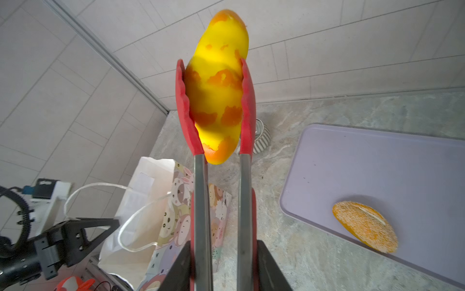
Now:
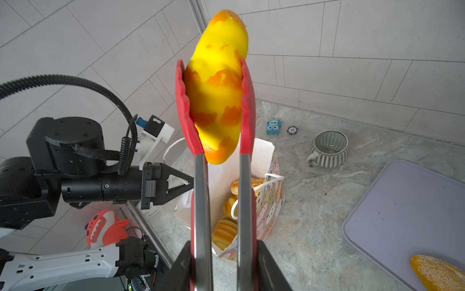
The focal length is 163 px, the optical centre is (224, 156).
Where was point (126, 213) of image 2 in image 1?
[92, 271]
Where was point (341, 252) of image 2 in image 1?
[283, 226]
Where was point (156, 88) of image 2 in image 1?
[81, 135]
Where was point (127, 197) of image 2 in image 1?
[34, 270]
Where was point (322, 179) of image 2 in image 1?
[257, 164]
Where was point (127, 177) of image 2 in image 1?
[24, 253]
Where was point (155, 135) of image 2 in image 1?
[48, 197]
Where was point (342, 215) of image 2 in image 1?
[278, 192]
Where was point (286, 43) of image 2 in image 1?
[189, 54]
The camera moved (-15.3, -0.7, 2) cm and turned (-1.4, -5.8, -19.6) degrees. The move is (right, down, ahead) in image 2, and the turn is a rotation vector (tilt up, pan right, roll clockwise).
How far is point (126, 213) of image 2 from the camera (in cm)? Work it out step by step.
Match in image 1: (92, 271)
Lens distortion: small, but non-square pixels can throw off triangulation
Depth by eye ≈ 71.4 cm
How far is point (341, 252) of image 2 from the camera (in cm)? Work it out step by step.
Match in image 1: (283, 226)
Lens distortion: small, but non-square pixels can throw off triangulation
Depth by eye ≈ 39.9 cm
